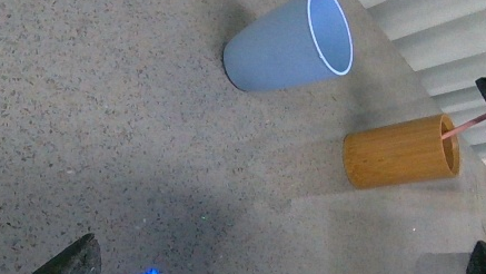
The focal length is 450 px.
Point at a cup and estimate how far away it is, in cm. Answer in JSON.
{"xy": [299, 43], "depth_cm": 35.9}
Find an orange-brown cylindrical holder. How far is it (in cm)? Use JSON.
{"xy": [408, 152], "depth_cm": 53.4}
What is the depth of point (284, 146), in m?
0.485
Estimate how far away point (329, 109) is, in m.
0.586
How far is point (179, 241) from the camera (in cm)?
34.3
